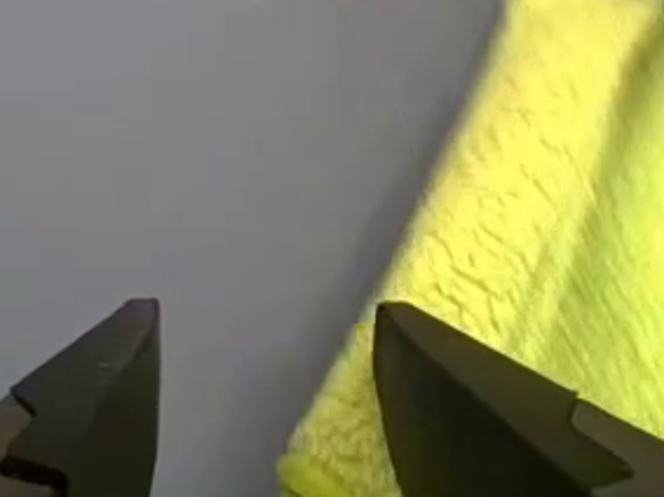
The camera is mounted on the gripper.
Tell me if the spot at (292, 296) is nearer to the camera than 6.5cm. no
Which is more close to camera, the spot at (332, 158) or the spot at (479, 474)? the spot at (479, 474)
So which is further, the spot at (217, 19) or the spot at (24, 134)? the spot at (217, 19)
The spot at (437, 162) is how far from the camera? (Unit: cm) ~16.7cm
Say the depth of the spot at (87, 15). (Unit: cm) ~16.0cm
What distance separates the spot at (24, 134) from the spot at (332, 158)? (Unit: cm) ~6.3cm
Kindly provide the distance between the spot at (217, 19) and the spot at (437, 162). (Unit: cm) ~5.8cm
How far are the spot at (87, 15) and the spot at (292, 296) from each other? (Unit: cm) ~7.8cm
